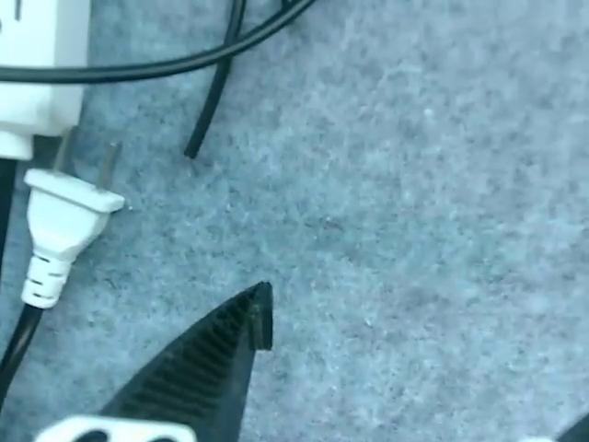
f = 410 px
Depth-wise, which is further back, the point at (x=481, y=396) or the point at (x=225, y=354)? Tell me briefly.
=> Probably the point at (x=481, y=396).
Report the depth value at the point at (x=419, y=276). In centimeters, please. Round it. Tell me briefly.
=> Somewhere near 13cm.
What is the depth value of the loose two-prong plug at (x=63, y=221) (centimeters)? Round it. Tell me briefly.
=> Maybe 11cm.
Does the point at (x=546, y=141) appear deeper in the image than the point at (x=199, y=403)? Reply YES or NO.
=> YES.
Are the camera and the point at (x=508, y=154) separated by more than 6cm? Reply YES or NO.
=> YES.
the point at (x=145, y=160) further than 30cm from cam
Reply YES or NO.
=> NO.
